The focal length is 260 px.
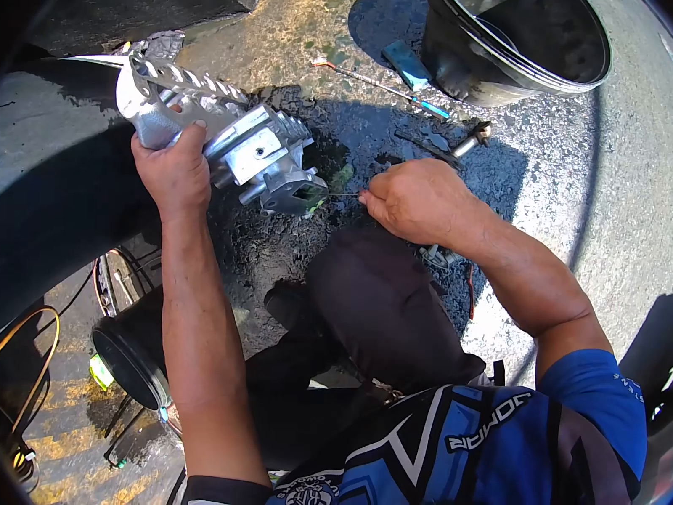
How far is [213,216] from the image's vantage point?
66.8 cm

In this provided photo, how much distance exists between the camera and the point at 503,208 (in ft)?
1.794

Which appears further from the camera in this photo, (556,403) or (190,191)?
(190,191)

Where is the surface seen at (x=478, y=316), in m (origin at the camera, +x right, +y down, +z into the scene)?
(0.413, 0.183, 0.657)

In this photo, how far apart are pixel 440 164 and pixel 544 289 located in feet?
0.580

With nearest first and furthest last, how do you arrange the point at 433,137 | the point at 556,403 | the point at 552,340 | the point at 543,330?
the point at 556,403, the point at 552,340, the point at 543,330, the point at 433,137

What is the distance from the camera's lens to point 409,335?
1.058ft

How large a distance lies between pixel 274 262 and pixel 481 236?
1.853ft

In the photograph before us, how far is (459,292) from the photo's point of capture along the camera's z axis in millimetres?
643

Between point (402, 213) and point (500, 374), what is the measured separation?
0.389 metres

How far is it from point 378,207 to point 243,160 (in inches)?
6.10

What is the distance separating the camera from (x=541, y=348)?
211mm

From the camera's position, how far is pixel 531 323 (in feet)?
0.754

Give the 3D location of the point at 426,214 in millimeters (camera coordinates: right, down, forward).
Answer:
(85, -37, 234)

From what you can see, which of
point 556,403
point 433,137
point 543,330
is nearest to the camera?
point 556,403

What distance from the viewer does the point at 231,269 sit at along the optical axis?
0.722 m

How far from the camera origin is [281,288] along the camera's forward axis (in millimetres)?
670

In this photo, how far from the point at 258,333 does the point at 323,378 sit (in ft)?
1.026

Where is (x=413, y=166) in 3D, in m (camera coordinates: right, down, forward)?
(0.077, -0.087, 0.244)

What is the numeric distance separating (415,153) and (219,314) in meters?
0.505

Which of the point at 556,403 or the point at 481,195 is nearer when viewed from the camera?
the point at 556,403

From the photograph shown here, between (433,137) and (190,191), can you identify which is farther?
(433,137)

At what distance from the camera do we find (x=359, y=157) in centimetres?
56.9
